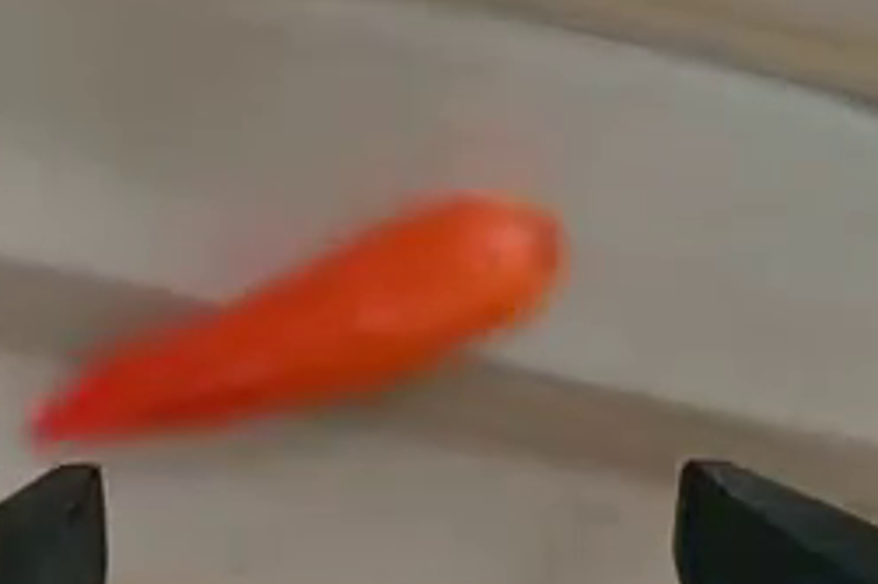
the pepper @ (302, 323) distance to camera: 11 cm
